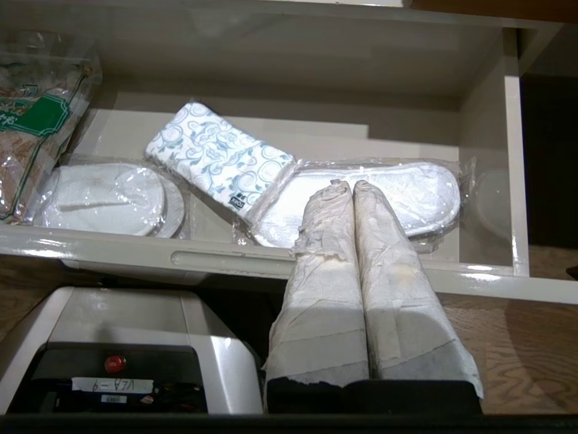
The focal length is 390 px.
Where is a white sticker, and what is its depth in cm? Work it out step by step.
Pixel: (83, 383)
Edge pixels: (72, 384), (152, 387)
Size in pixels = √((152 - 72)² + (387 - 384)²) = 80 px
Actual size ≈ 12.6 cm
Depth = focal length · actual size / size in pixels = 390 · 12.6 / 80 = 61.4 cm
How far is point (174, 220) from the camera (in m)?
0.500
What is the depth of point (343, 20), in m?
0.430
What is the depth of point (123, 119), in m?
0.564
